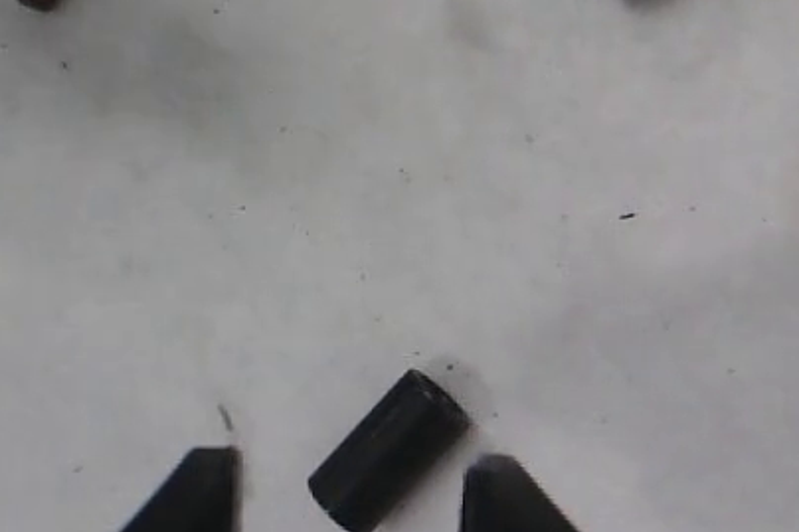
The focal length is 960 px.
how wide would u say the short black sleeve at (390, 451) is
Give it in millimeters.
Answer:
17 millimeters.
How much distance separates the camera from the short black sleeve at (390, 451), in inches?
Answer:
7.9 inches.
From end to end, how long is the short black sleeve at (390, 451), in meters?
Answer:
0.036 meters.
